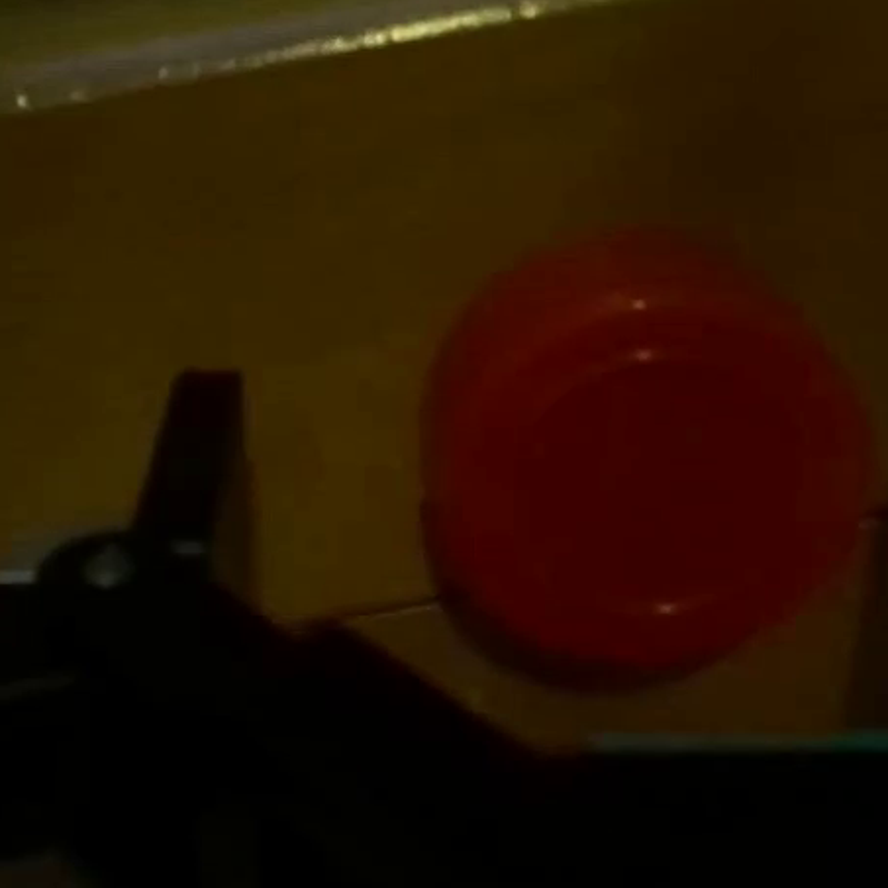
To grasp the lid at pixel (647, 432), the gripper must open about 0.057 m.
